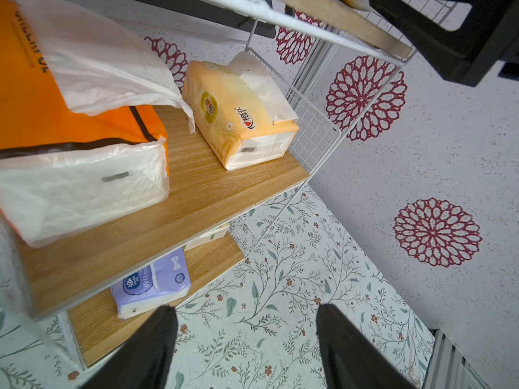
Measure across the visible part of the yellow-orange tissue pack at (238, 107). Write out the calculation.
Real size: about 10.5 cm
Opposite edges: (201, 132), (275, 84)
Size in the image = sqrt((275 - 201)^2 + (132 - 84)^2) = 88 px
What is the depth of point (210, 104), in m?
0.236
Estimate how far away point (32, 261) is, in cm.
13.3
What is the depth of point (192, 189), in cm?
21.2
